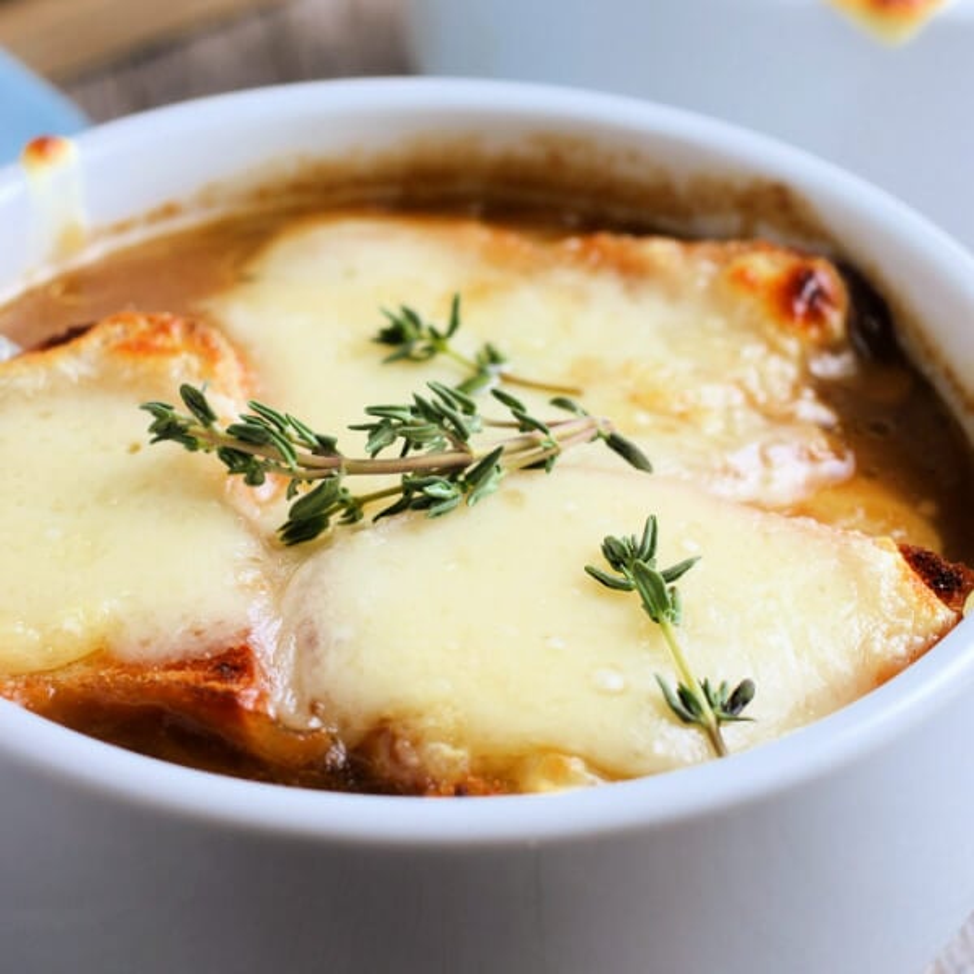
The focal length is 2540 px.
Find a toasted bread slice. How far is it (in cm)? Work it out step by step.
Location: (585, 648)
Edge pixels: (297, 653), (955, 609)
Apparent size = √((955 − 297)² + (653 − 609)²) = 659 px
True size ≈ 7.0 cm
Depth = focal length × true size ÷ apparent size = 2540 × 7.0 ÷ 659 = 27.0 cm
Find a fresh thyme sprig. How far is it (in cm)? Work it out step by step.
Location: (395, 426)
Edge pixels: (151, 440), (638, 450)
Apparent size = √((638 − 151)² + (450 − 440)²) = 487 px
True size ≈ 5.4 cm
Depth = focal length × true size ÷ apparent size = 2540 × 5.4 ÷ 487 = 28.2 cm
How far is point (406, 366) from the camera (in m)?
0.317
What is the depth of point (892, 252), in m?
0.334
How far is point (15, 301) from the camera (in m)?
0.354
